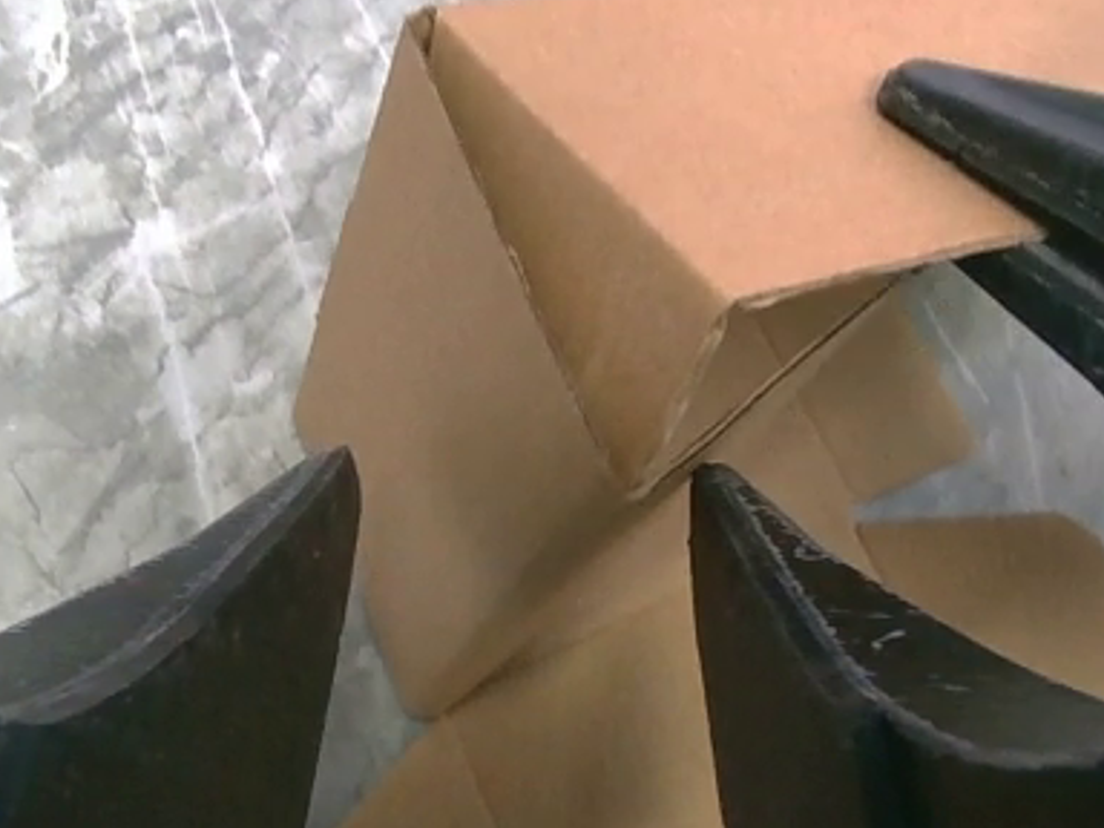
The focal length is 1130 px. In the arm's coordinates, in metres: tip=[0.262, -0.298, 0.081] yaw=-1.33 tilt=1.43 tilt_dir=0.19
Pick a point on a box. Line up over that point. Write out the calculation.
Box: at (639, 217)
Where the gripper would land: (518, 485)
Offset right in the picture: about -0.005 m (measured parallel to the ground, though from here the point appears right of the landing spot)
Offset up in the picture: about 0.005 m
Picture right, in the arm's axes = (cos(yaw), sin(yaw)) = (cos(-1.33), sin(-1.33)) = (0.238, -0.971)
Picture up, in the arm's axes = (-sin(yaw), cos(yaw)) = (0.971, 0.238)
Move = offset right * picture right + offset up * picture up = -0.005 * (0.238, -0.971) + 0.005 * (0.971, 0.238) = (0.004, 0.006) m
Target = tip + move = (0.262, -0.298) + (0.004, 0.006) = (0.266, -0.292) m
Distance to move = sqrt(0.004^2 + 0.006^2) = 0.007 m
Lined up before the move (within 0.02 m)? 0.007 < 0.02, so yes
